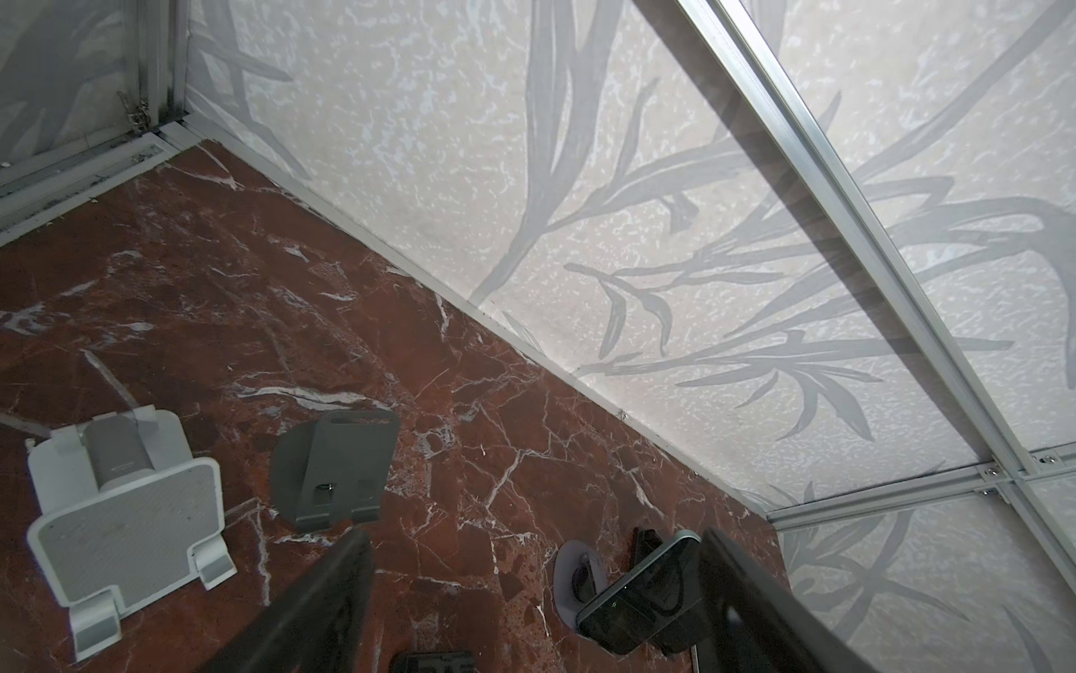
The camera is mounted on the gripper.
Which vertical rule-of-thirds line is the grey stand at (334,454) nearer to: left or right? Return JSON. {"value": "left"}
If you kept only the pixel columns with index below width / 2, would the grey stand at (334,454) still be visible? Return JSON. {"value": "yes"}
